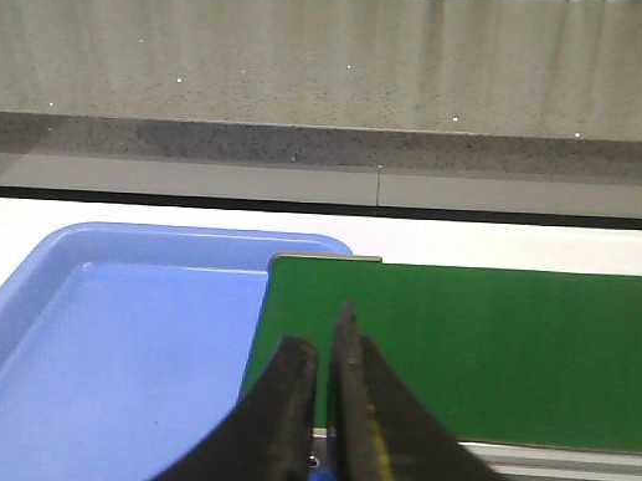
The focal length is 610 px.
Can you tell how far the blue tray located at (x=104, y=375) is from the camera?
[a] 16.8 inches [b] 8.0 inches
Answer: a
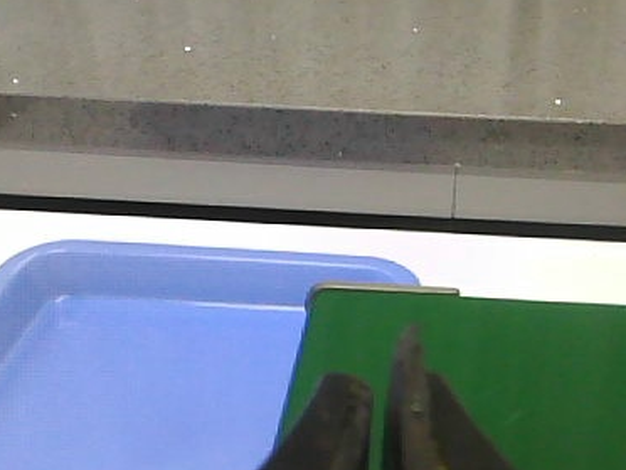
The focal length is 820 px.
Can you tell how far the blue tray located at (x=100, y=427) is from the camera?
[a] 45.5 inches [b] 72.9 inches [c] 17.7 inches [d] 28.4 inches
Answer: c
